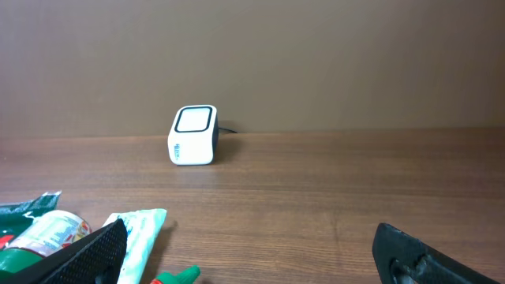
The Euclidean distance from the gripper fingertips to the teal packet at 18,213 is 45 cm.
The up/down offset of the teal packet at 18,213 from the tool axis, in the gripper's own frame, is 18 cm down.
